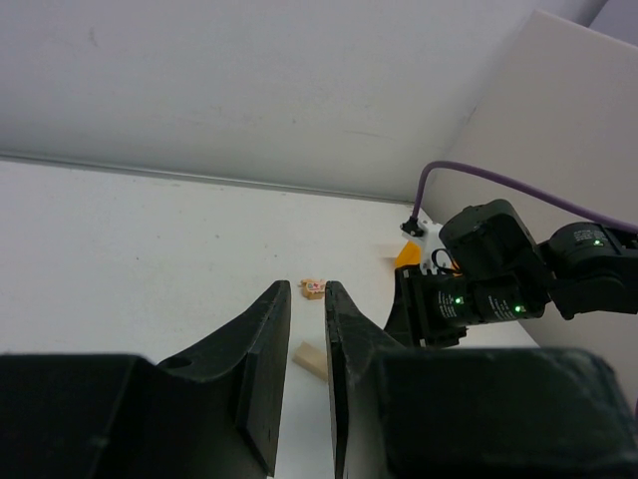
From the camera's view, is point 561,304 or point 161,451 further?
point 561,304

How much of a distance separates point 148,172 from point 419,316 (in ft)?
1.912

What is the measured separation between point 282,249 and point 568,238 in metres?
0.459

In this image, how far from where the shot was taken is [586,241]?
1.076ft

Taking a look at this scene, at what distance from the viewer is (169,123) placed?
0.728 meters

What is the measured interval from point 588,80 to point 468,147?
0.977ft

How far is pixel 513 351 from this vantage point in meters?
0.034

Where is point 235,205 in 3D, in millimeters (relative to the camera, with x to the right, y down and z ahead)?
(-166, -76, 751)

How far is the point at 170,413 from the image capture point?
46 millimetres

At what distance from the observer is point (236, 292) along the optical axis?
1.912 feet

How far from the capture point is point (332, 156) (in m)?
0.927

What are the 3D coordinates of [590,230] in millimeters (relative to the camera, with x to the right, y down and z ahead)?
(235, -13, 336)

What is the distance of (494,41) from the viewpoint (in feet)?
2.907

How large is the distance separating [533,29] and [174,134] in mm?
816

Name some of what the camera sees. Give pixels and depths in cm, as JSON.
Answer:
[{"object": "tiny pinkish-tan block", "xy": [314, 289], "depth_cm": 64.3}]

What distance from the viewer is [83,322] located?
0.458 meters

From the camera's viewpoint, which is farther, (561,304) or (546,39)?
(546,39)

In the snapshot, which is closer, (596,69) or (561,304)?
(561,304)
